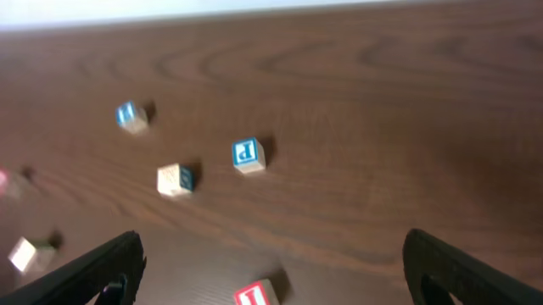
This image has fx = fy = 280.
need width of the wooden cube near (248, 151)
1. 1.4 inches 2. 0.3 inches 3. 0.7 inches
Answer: 1.
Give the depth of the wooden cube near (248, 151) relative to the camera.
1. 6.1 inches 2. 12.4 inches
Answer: 2.
